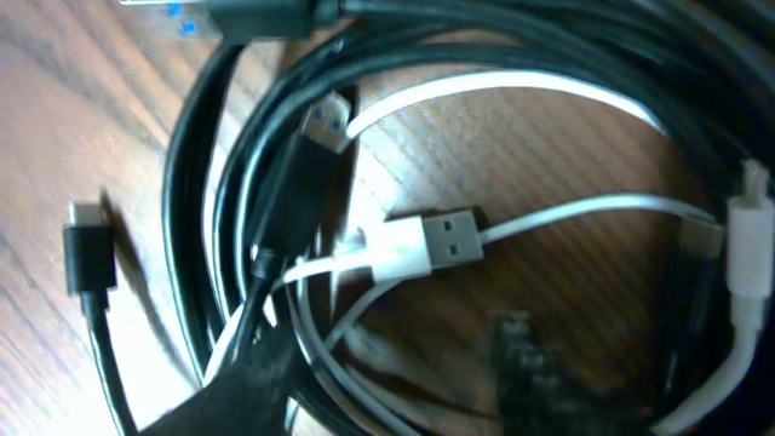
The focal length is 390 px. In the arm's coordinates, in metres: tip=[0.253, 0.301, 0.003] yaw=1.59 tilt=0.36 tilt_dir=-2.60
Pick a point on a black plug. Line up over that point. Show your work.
Black plug: at (89, 257)
Where the gripper would land: (393, 335)
Error right in the image ≈ -0.091 m
Error up in the image ≈ 0.020 m
Image right, in the arm's axes = (cos(yaw), sin(yaw)) = (cos(1.59), sin(1.59)) = (-0.019, 1.000)
Image up, in the arm's axes = (-sin(yaw), cos(yaw)) = (-1.000, -0.019)
Move = error right × image right + error up × image up = -0.091 × (-0.019, 1.000) + 0.020 × (-1.000, -0.019) = (-0.018, -0.091) m
Goal = tip + move = (0.253, 0.301) + (-0.018, -0.091) = (0.235, 0.210) m
Length of the move = √((-0.018)² + (-0.091)²) = 0.093 m
Lined up to begin with (within 0.02 m)? 0.093 ≥ 0.02, so no
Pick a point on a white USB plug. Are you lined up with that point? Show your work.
White USB plug: at (423, 240)
Where the gripper would land: (393, 335)
Error right in the image ≈ 0.009 m
Error up in the image ≈ 0.029 m
Image right, in the arm's axes = (cos(yaw), sin(yaw)) = (cos(1.59), sin(1.59)) = (-0.019, 1.000)
Image up, in the arm's axes = (-sin(yaw), cos(yaw)) = (-1.000, -0.019)
Move = error right × image right + error up × image up = 0.009 × (-0.019, 1.000) + 0.029 × (-1.000, -0.019) = (-0.029, 0.008) m
Goal = tip + move = (0.253, 0.301) + (-0.029, 0.008) = (0.224, 0.309) m
Length of the move = √((-0.029)² + 0.008²) = 0.030 m
Lined up (within 0.02 m)? 0.030 ≥ 0.02, so no
